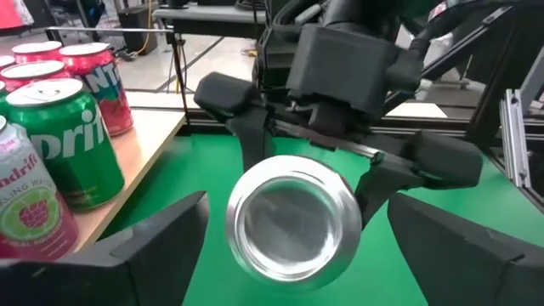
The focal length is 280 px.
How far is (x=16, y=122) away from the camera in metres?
0.220

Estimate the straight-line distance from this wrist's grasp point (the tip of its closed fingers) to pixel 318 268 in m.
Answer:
0.028

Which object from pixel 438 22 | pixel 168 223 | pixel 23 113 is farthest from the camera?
pixel 23 113

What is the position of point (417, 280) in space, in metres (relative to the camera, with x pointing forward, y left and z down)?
(0.089, -0.047, 0.041)

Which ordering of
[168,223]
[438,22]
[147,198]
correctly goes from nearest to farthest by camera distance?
[168,223] < [438,22] < [147,198]

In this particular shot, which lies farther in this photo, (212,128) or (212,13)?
(212,13)

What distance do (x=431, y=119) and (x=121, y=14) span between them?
407.0 cm

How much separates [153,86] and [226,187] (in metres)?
2.877

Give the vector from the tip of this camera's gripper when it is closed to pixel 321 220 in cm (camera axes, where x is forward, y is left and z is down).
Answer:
(0.8, -1.0, 0.9)

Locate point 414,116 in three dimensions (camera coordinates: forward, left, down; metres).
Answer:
(0.539, -0.275, -0.076)

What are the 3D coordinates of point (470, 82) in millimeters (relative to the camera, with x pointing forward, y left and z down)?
(3025, -2177, -816)

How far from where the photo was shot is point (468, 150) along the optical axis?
159 millimetres

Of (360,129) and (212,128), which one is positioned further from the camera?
(212,128)

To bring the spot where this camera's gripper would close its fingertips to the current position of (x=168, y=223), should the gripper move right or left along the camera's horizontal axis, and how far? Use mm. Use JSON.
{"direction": "left", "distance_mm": 39}

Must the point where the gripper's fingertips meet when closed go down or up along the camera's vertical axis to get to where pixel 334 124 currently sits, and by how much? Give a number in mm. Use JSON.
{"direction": "up", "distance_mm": 38}

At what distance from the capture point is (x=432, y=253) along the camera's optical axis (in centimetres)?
8.1

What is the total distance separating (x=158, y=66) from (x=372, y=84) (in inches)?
147.70

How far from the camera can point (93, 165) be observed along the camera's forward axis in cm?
26.6

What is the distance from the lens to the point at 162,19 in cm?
83.8

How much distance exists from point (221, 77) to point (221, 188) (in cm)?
22.7

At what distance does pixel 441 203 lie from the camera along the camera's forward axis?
366 mm

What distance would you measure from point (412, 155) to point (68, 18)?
15.478 ft

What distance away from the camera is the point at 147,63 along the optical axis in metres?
3.490

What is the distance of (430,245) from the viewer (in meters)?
0.082

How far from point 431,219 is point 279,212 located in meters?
0.060

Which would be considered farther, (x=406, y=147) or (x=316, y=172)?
(x=406, y=147)

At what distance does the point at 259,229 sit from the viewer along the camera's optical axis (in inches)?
4.71
